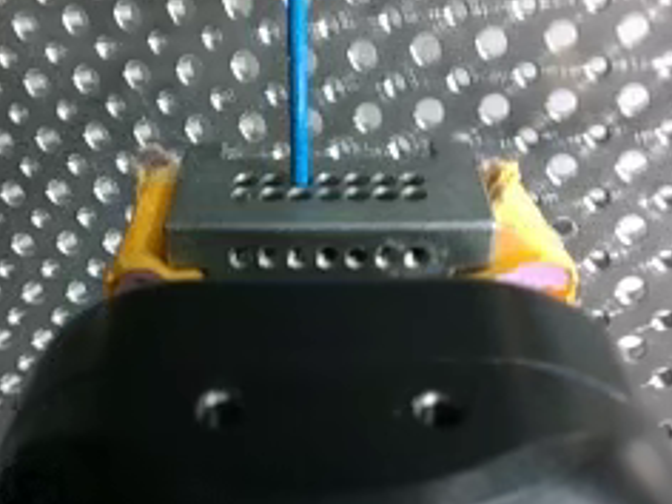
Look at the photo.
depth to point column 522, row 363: 8 centimetres.
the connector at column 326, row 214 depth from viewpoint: 11 centimetres.
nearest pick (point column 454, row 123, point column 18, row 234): Point column 454, row 123.
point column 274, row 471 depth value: 7 centimetres.
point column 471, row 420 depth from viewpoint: 7 centimetres.
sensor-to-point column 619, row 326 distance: 28 centimetres.
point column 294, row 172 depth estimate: 12 centimetres.
